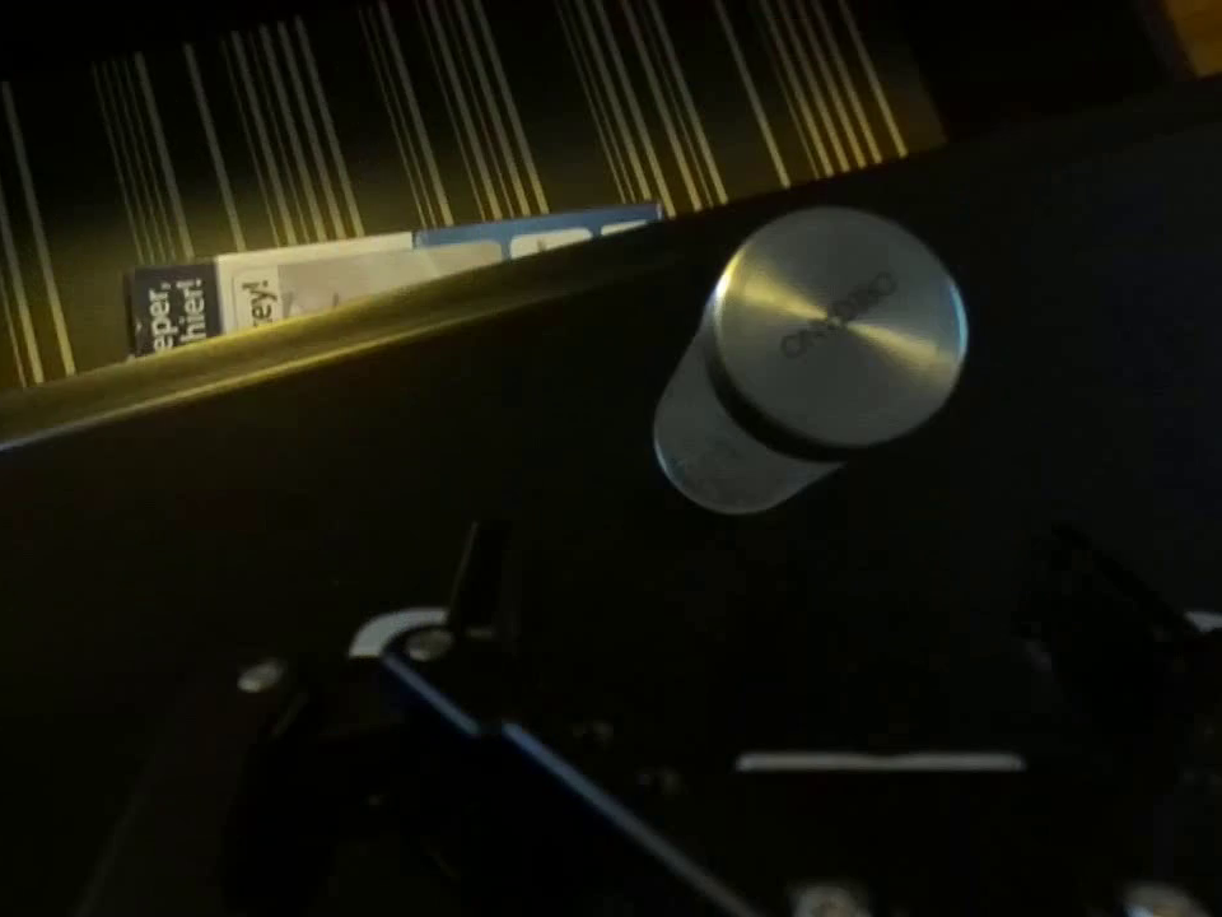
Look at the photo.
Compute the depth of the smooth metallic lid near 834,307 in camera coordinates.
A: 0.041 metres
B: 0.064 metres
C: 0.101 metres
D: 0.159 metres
D
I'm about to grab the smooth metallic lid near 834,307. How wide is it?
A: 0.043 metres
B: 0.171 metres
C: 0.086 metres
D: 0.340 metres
A
